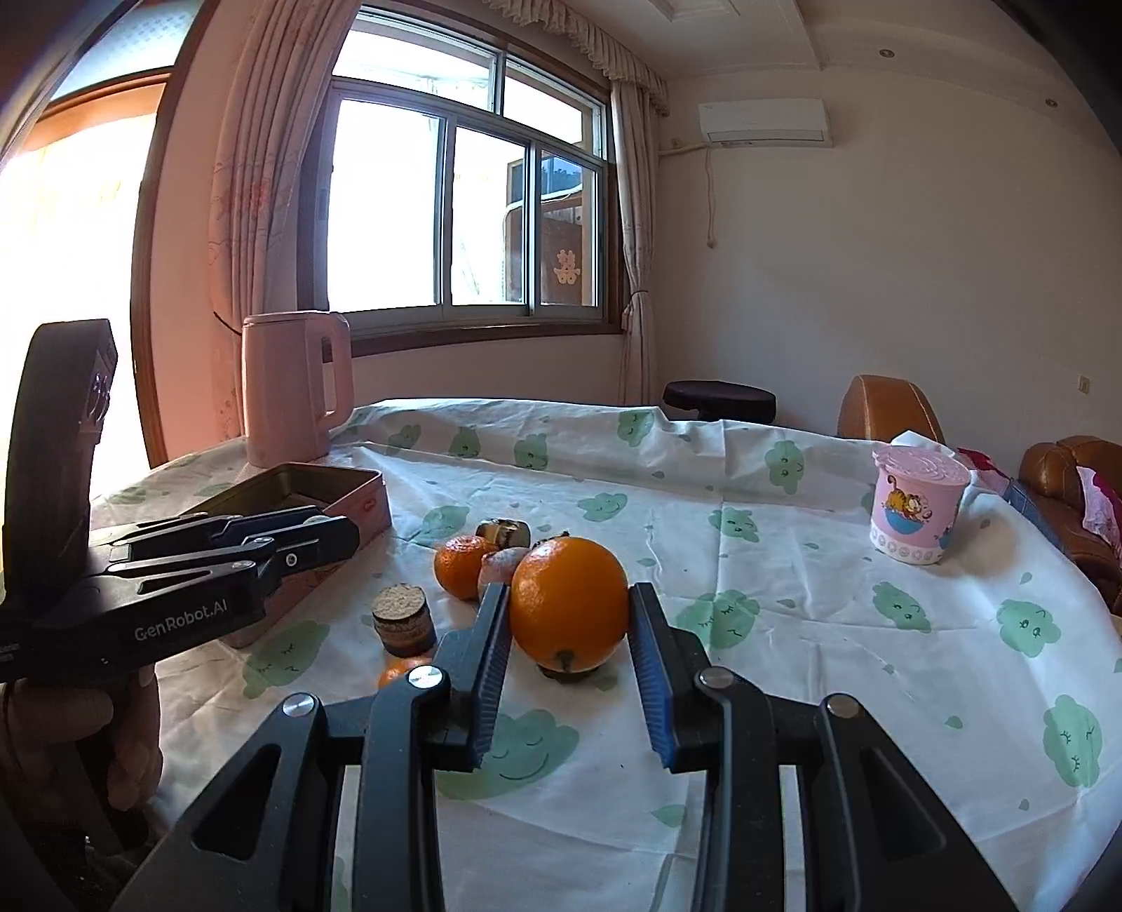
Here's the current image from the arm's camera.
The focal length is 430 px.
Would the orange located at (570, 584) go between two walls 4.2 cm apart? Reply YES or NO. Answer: YES
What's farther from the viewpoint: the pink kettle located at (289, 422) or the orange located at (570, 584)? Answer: the pink kettle
